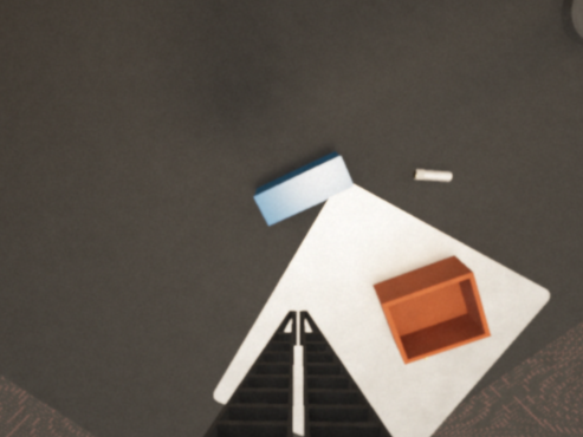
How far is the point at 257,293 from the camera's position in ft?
1.867

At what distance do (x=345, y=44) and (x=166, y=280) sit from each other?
43.4 centimetres

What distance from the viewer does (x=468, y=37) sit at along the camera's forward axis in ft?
1.504

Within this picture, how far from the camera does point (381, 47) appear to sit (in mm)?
461

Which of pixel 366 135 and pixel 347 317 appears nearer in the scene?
pixel 366 135

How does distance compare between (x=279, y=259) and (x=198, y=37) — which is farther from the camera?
(x=279, y=259)

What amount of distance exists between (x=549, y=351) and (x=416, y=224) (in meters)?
1.339

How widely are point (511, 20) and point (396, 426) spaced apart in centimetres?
67.9

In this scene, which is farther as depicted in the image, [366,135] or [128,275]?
[128,275]

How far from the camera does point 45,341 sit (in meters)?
0.592

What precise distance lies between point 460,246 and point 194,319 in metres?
0.441

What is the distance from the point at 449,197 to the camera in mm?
524

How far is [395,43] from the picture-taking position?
1.507 ft

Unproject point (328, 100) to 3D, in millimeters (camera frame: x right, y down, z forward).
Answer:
(50, -159, 480)

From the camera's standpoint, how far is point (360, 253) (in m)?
0.549

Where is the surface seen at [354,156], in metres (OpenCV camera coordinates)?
(0.089, -0.088, 0.504)

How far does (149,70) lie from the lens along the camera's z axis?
0.465 m
